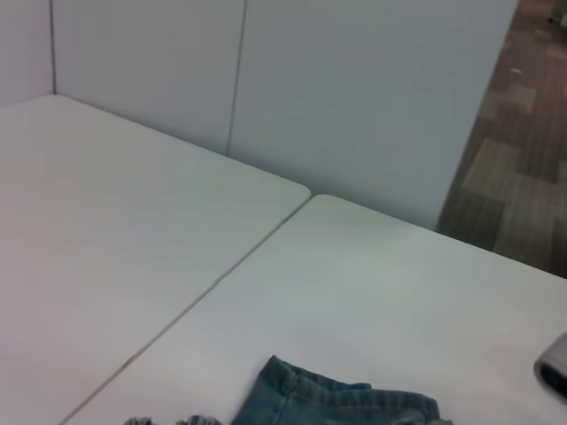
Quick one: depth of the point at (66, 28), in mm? 1001
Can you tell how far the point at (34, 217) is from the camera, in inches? 27.9
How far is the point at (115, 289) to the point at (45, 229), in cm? 15.1
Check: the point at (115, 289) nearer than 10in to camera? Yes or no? no
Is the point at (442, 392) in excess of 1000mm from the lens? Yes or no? no
